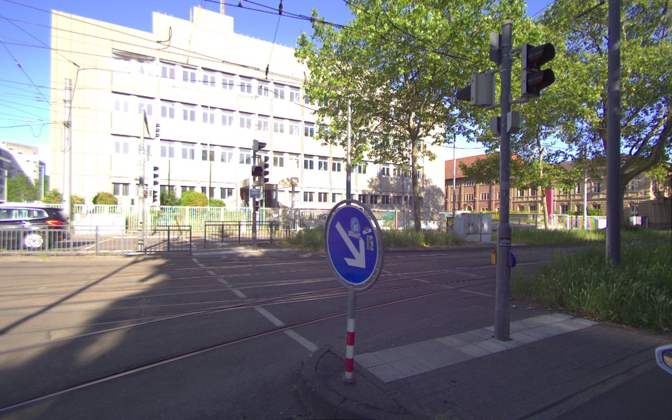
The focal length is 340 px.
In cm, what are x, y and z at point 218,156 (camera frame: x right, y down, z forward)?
(-1561, -700, 4471)

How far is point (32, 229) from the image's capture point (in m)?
10.8

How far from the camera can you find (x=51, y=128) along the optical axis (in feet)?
119

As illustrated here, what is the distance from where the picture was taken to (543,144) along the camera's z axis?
25841mm

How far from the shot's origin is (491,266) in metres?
4.21

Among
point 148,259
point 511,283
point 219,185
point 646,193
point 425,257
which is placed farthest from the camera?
point 646,193

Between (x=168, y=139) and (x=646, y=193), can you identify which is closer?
(x=168, y=139)

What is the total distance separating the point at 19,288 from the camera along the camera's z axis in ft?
22.6

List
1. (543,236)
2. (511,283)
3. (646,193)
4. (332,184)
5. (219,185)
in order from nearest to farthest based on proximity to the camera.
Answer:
(511,283)
(543,236)
(219,185)
(332,184)
(646,193)

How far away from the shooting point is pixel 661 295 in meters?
5.46

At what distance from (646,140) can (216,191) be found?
45031 mm

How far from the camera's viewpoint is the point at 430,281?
814 cm

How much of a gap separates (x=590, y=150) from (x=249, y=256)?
37.4 metres

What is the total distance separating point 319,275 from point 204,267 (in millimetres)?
3341

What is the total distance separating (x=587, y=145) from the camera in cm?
3475

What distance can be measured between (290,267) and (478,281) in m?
4.96

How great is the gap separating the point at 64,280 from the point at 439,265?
9.56 meters

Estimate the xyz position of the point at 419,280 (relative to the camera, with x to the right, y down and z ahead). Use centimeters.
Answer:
(190, 154, 815)

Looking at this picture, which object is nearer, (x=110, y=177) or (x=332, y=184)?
(x=110, y=177)

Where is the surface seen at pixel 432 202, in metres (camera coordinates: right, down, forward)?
(17.11, -1.77, 62.91)

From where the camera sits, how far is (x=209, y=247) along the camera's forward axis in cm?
1340

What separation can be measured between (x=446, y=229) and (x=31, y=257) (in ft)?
56.0
